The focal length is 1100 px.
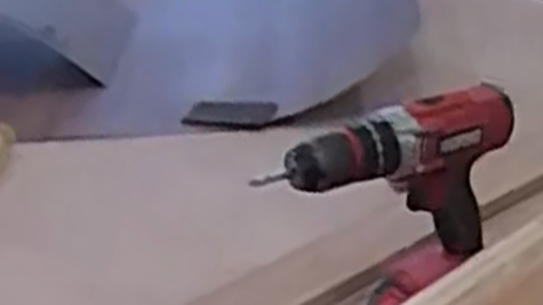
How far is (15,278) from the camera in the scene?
1193 millimetres

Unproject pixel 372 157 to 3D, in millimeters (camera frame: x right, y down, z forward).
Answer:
(77, 4, 836)

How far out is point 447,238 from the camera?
947mm

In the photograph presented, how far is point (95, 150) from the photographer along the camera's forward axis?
4.568 ft

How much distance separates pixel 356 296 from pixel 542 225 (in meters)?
0.381

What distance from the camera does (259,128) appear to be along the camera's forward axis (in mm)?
1342

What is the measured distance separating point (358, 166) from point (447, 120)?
0.332ft

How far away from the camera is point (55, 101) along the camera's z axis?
1.589 metres

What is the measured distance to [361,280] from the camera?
1.000m

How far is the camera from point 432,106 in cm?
87.3

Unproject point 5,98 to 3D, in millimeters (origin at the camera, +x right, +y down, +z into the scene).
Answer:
(-378, -77, 1628)

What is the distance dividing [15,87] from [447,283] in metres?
1.164

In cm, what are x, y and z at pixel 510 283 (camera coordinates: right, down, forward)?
(12.4, 6.8, 55.9)

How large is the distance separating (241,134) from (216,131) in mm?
48

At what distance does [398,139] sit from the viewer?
0.855 metres

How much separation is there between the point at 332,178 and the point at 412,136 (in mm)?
74

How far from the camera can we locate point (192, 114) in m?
1.439
